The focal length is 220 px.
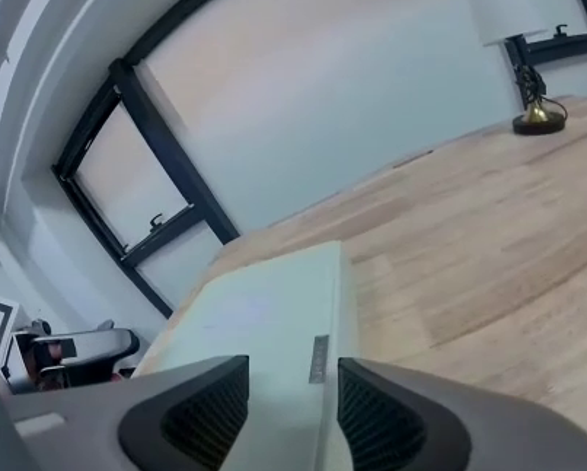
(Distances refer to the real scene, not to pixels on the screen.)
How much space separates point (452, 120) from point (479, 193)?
0.769m

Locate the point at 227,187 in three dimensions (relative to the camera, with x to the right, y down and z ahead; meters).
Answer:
(-0.327, -0.243, 1.073)

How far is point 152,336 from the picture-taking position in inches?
53.12

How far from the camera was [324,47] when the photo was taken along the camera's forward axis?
737 millimetres

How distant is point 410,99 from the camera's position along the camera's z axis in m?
0.774

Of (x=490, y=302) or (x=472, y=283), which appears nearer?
(x=490, y=302)

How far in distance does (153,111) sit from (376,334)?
4.048 feet

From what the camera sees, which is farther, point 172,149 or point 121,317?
point 121,317

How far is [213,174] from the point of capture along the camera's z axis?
1.050m

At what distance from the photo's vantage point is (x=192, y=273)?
1330 mm

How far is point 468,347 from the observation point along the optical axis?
128mm

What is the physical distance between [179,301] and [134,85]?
1.385 metres

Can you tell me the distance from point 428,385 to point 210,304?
0.713 ft

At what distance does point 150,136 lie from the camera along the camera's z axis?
902 millimetres

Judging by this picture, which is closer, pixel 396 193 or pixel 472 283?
pixel 472 283

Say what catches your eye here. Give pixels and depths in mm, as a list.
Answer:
- folder (280, 320): 156 mm

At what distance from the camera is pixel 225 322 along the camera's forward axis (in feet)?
0.595

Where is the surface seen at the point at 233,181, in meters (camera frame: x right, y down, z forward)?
(-0.291, -0.266, 1.052)
